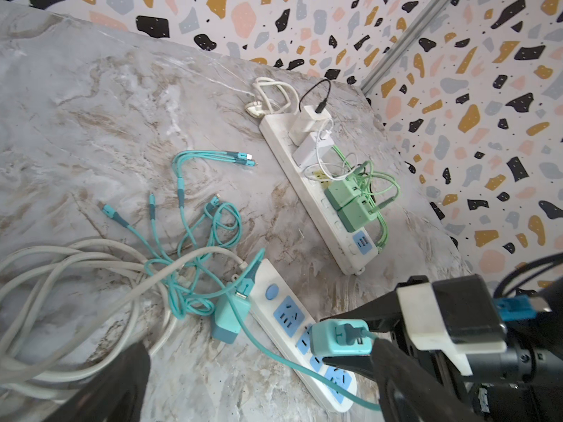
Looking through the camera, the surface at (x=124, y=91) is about 33.3 cm away.
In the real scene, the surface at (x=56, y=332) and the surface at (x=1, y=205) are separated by 12.8 cm, point to point.
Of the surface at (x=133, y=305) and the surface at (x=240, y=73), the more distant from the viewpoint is the surface at (x=240, y=73).
